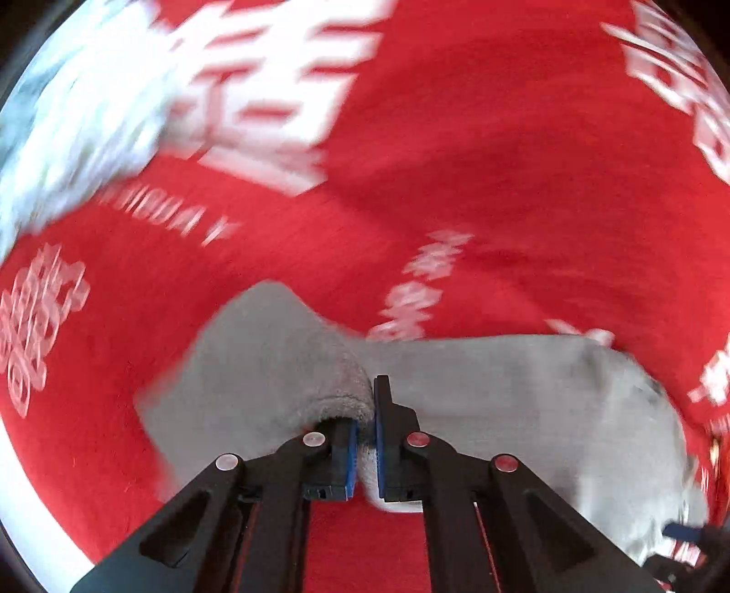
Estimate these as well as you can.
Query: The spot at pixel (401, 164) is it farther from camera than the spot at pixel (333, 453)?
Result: Yes.
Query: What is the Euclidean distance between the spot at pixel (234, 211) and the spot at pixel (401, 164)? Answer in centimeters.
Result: 16.6
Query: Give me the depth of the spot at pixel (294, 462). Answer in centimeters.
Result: 6.8
